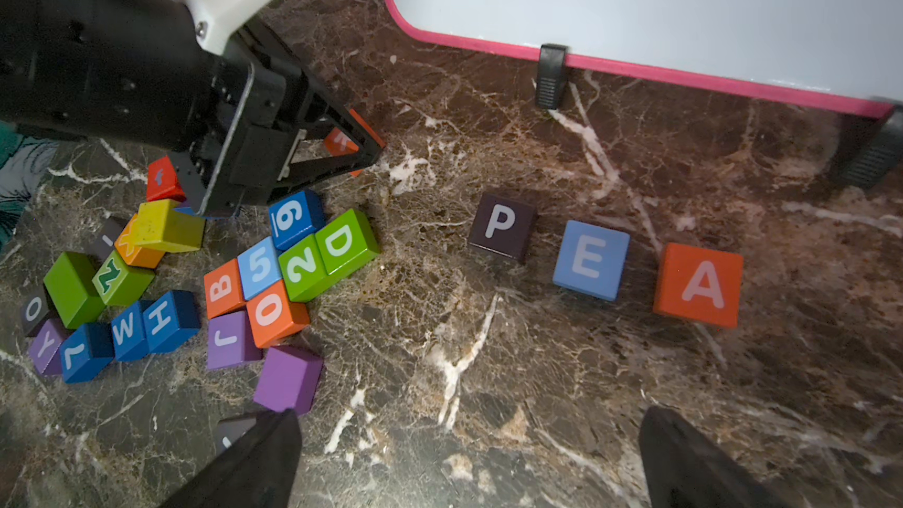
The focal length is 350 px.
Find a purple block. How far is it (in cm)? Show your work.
Pixel: (291, 371)
Edge pixels: (261, 372), (316, 387)
Size in pixels = sqrt((316 - 261)^2 + (387 - 372)^2) = 57 px
Real size ≈ 3.3 cm
Distance from the camera = focal length * real size / size in pixels = 350 * 3.3 / 57 = 20.3 cm
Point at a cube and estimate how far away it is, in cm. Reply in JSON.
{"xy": [78, 303], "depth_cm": 27.4}
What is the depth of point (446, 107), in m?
0.233
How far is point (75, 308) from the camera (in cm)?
27.4
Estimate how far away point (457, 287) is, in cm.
20.3
